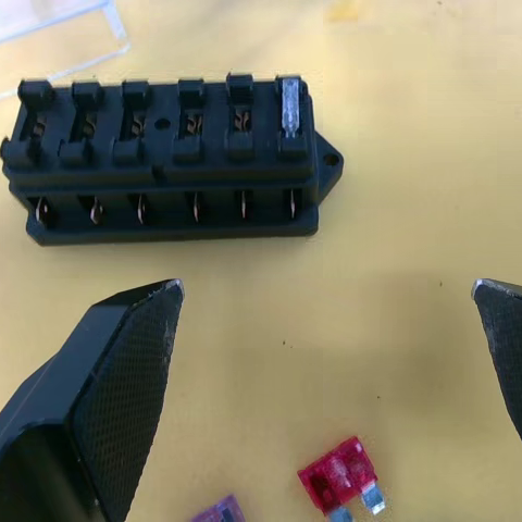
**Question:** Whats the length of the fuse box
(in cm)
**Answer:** 9.8

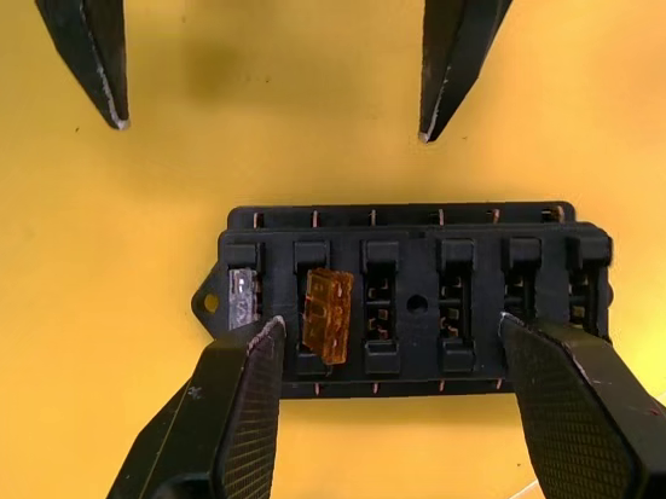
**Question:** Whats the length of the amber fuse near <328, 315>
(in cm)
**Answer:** 1.9

